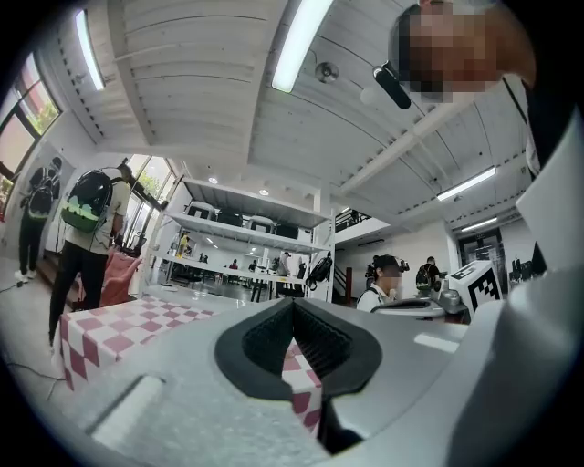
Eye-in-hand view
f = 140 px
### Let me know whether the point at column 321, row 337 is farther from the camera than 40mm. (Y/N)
Y

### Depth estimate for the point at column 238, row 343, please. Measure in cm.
Somewhere near 5.3cm.

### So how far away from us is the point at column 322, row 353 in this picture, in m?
0.068m, roughly.

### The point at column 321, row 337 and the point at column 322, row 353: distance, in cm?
Roughly 1.1cm.

